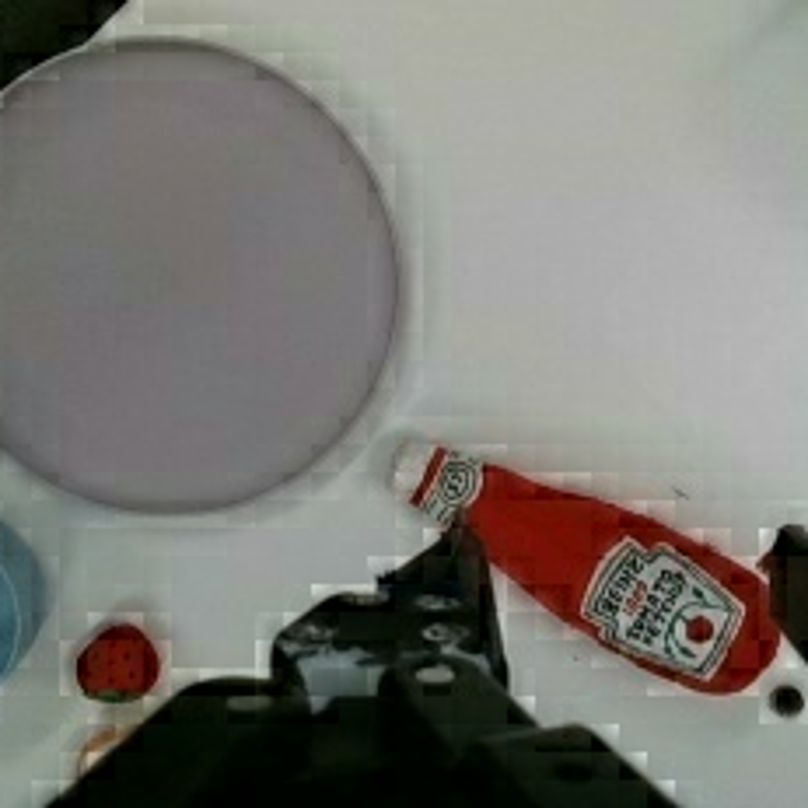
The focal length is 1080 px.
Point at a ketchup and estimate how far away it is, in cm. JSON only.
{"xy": [596, 568], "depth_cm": 54.5}
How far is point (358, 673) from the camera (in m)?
0.113
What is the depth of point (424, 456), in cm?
56.4
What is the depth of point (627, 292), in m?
0.579
